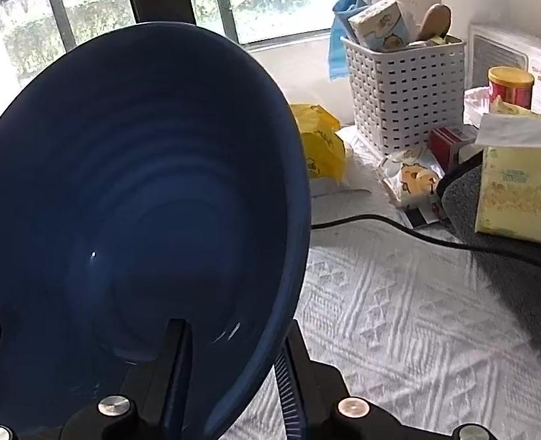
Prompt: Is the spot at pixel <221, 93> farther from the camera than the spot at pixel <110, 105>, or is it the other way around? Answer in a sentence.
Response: Given the spot at pixel <221, 93> and the spot at pixel <110, 105>, the farther one from the lens is the spot at pixel <110, 105>.

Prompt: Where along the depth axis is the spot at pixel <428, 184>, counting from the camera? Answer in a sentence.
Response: From where the picture was taken, the spot at pixel <428, 184> is about 12.2 in away.

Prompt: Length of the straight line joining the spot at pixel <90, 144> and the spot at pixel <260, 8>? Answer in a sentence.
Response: A string stretched from the spot at pixel <90, 144> to the spot at pixel <260, 8> would measure 75.4 in.

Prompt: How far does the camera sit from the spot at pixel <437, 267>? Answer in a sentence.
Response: The distance between the lens and the spot at pixel <437, 267> is 10.6 in.

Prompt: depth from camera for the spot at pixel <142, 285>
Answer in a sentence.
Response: From the lens, the spot at pixel <142, 285> is about 6.6 in away.

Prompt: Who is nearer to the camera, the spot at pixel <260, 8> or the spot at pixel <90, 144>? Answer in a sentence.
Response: Of the spot at pixel <260, 8> and the spot at pixel <90, 144>, nearest the camera position is the spot at pixel <90, 144>.

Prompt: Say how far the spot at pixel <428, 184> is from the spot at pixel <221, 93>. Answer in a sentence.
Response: The real-world distance between the spot at pixel <428, 184> and the spot at pixel <221, 93> is approximately 9.1 in.

